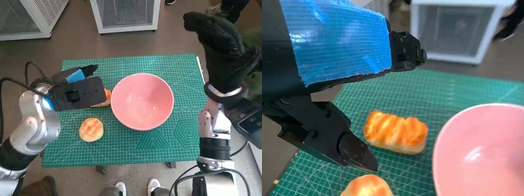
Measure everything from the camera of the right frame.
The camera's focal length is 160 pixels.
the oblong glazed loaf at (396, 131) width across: 5.9 cm
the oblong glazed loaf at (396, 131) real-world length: 10.7 cm
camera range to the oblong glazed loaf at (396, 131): 26.4 cm
